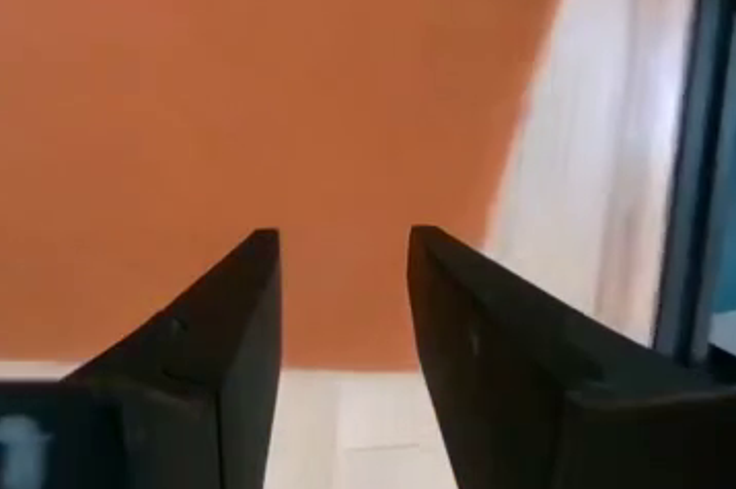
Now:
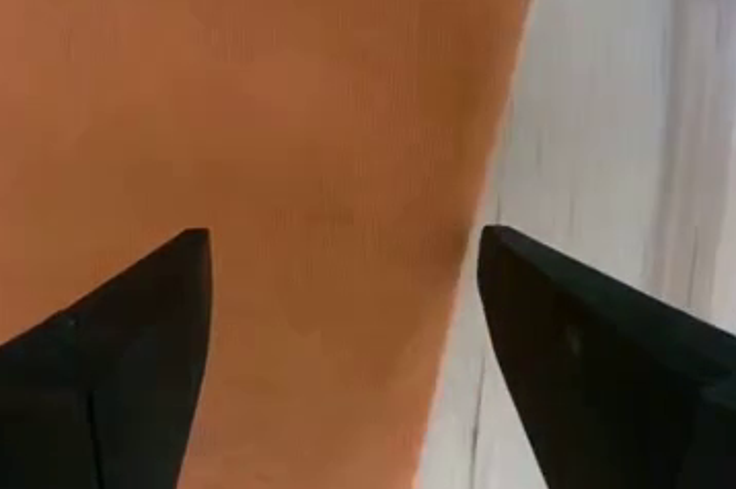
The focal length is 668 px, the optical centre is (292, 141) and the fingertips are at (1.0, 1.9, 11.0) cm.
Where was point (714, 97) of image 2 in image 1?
[655, 26]
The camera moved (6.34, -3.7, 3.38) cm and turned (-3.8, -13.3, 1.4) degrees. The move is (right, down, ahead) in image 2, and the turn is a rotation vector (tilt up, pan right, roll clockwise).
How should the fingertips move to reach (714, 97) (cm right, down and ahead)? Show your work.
Match in image 1: (655, 26)
Lens distortion: small
Corrected for the turn = (655, 26) rotated by (3.8, 13.3, -1.4) degrees = (894, -58)
Parallax in x = 894 - 714 = 180 px
Pixels from centre = 894 - 292 = 602 px
Depth = (focal length · move right - pixels from centre · move ahead) / parallax = (668 · 6.34 - 602 · 3.38) / 180 = (4235.12 - 2034.76) / 180 = 2200.36 / 180 = 12.2 cm
Right of the camera = (x - centre x) · depth / focal length = (714 - 292) · 12.2 / 668 = 7.7 cm
Down from the camera = (y - centre y) · depth / focal length = (97 - 141) · 12.2 / 668 = -0.8 cm
Offset = (right, down, depth) - fingertips = (7.7, -0.8, 12.2) - (1.0, 1.9, 11.0) = (6.7, -2.7, 1.2) cm
Between the fingers? no
